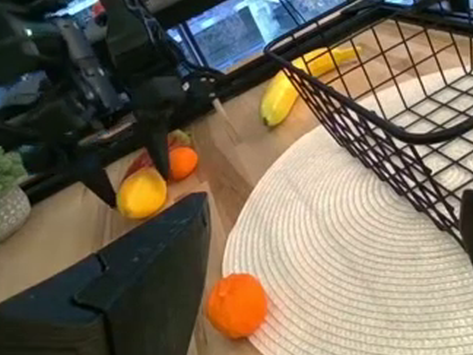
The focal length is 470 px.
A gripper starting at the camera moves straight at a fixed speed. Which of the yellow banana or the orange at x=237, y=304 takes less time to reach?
The orange

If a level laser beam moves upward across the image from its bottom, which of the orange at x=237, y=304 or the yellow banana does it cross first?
The orange

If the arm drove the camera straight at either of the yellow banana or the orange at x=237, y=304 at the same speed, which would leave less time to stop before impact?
The orange

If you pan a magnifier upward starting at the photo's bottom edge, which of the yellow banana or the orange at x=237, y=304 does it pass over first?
The orange

